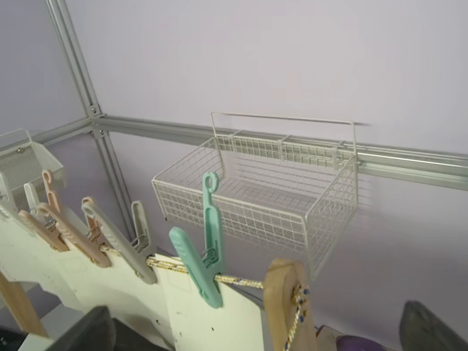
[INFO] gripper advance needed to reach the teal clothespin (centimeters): 6.9
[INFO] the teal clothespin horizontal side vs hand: left
